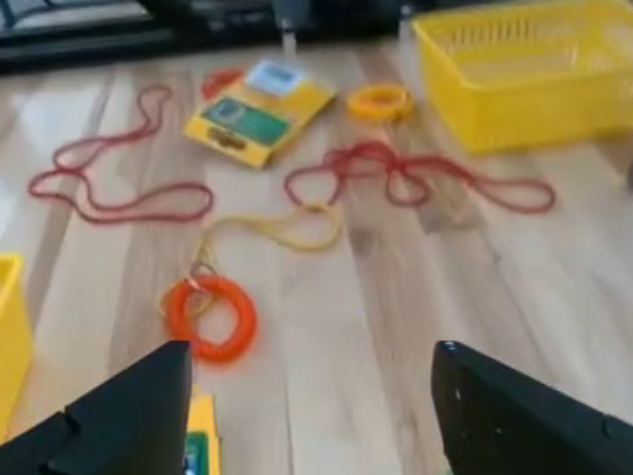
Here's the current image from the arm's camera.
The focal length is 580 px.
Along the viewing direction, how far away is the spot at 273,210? 37.1 cm
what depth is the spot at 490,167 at 39.7 cm
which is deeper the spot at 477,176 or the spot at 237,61 the spot at 237,61
